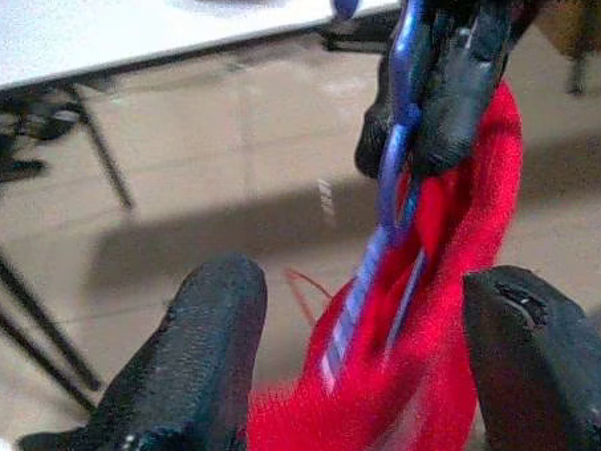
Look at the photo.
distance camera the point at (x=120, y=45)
It's about 0.64 meters away.
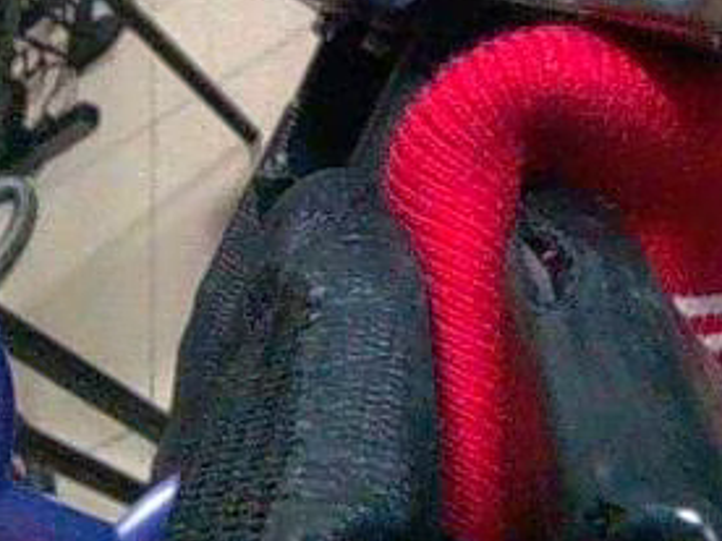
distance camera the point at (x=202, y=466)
It's about 0.07 meters away.
